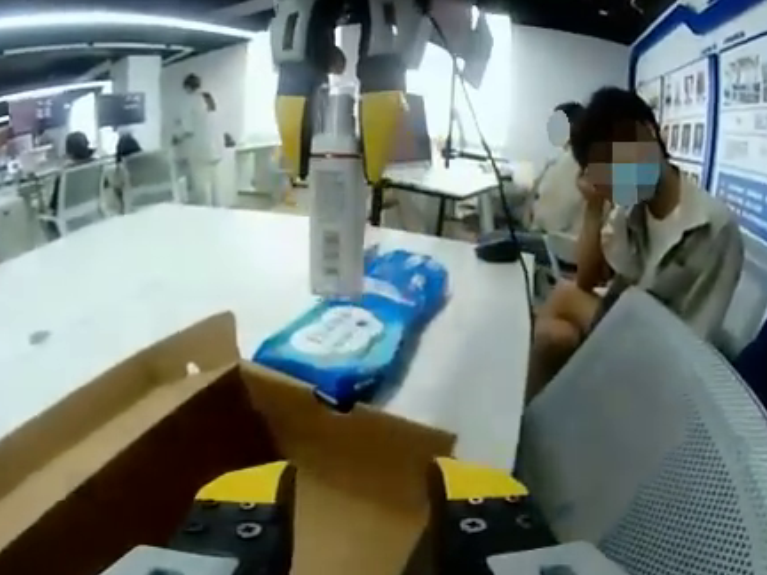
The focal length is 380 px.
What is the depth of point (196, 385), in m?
0.223
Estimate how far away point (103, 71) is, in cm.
436.4
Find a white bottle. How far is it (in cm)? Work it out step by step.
Position in the image: (340, 190)
Opposite edges: (311, 193), (368, 191)
Apparent size = √((368 − 311)² + (193 − 191)²) = 57 px
Real size ≈ 3.1 cm
Depth = focal length × real size / apparent size = 380 × 3.1 / 57 = 20.7 cm
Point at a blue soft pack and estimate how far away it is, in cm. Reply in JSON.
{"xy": [347, 346], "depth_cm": 35.9}
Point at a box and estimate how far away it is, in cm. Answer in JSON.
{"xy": [98, 478], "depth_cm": 14.6}
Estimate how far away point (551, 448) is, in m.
0.267
